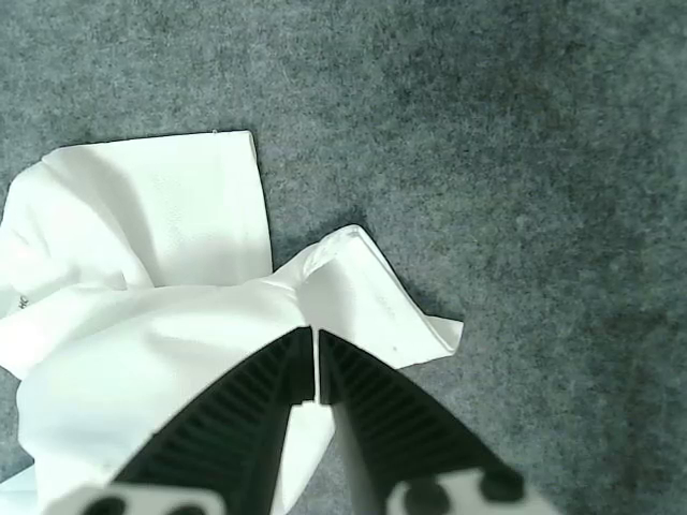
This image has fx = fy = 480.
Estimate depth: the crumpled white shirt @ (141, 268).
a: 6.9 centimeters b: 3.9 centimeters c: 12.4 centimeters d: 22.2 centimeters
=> d: 22.2 centimeters
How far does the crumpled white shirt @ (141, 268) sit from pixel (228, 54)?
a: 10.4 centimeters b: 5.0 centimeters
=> a: 10.4 centimeters
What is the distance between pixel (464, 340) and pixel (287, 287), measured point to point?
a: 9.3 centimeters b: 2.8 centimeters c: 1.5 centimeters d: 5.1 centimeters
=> a: 9.3 centimeters
